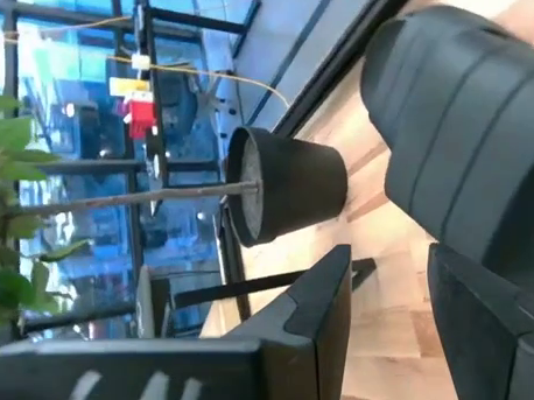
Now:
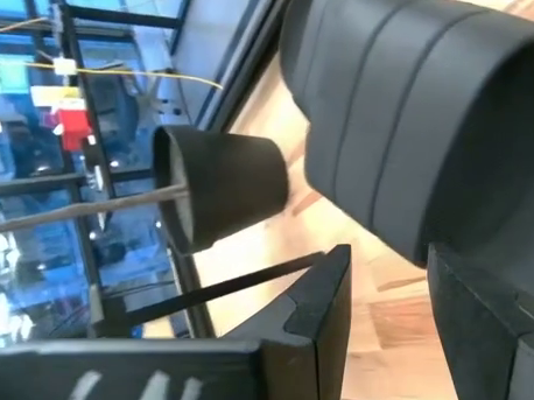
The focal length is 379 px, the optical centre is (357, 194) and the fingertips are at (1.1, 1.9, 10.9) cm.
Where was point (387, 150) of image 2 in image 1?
[465, 177]
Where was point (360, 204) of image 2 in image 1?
[435, 221]
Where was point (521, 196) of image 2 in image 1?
out of view
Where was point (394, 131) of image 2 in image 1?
[473, 162]
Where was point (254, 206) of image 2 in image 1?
[315, 209]
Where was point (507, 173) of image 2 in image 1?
out of view
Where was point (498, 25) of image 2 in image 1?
out of view
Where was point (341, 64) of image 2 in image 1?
[431, 101]
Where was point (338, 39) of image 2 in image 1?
[430, 77]
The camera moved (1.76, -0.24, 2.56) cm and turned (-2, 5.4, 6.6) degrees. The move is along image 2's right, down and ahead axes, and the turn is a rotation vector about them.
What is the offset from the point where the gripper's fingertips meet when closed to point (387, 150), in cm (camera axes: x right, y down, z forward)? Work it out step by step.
Same point in image 1: (465, 177)
Lens distortion: small
Corrected for the turn = (465, 177) rotated by (2, -5.4, -6.6) degrees = (424, 154)
Shift in x = 424 - 387 = 37 px
Pixels from centre = 424 - 357 = 67 px
Depth = (focal length · move right - pixels from centre · move ahead) / shift = (379 · 1.76 - 67 · 2.56) / 37 = (667.04 - 171.52) / 37 = 495.52 / 37 = 13.4 cm
Right of the camera = (x - centre x) · depth / focal length = (387 - 357) · 13.4 / 379 = 1.1 cm
Down from the camera = (y - centre y) · depth / focal length = (150 - 194) · 13.4 / 379 = -1.6 cm
Offset = (right, down, depth) - fingertips = (1.1, -1.6, 13.4) - (1.1, 1.9, 10.9) = (0.0, -3.5, 2.5) cm
Between the fingers? no
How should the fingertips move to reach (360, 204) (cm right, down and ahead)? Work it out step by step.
Same point in image 1: (435, 221)
Lens distortion: small
Corrected for the turn = (435, 221) rotated by (2, -5.4, -6.6) degrees = (400, 200)
Shift in x = 400 - 360 = 40 px
Pixels from centre = 400 - 357 = 43 px
Depth = (focal length · move right - pixels from centre · move ahead) / shift = (379 · 1.76 - 43 · 2.56) / 40 = (667.04 - 110.08) / 40 = 556.96 / 40 = 13.9 cm
Right of the camera = (x - centre x) · depth / focal length = (360 - 357) · 13.9 / 379 = 0.1 cm
Down from the camera = (y - centre y) · depth / focal length = (204 - 194) · 13.9 / 379 = 0.4 cm
Offset = (right, down, depth) - fingertips = (0.1, 0.4, 13.9) - (1.1, 1.9, 10.9) = (-1.0, -1.5, 3.0) cm
Between the fingers? no
